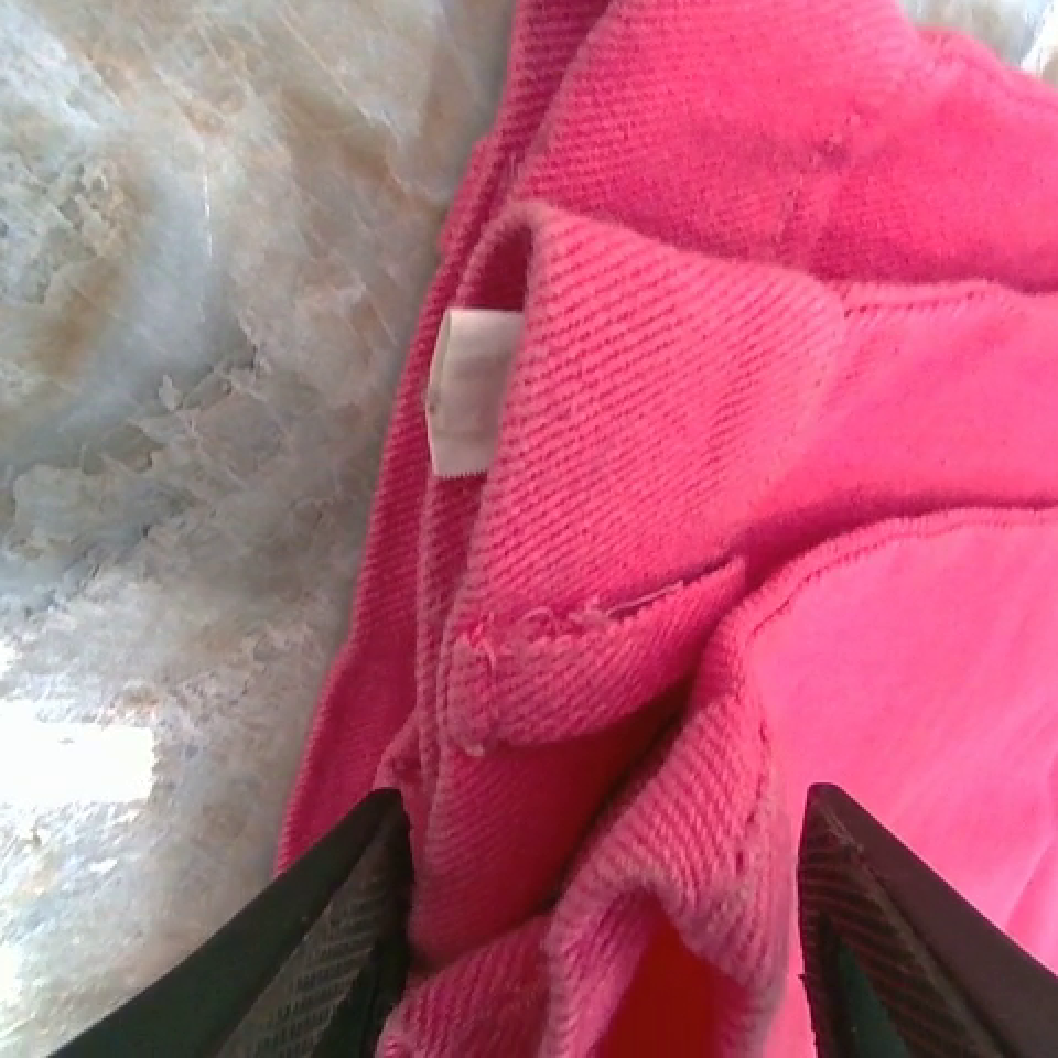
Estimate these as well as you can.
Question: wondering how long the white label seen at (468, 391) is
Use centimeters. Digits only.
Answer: 1.8

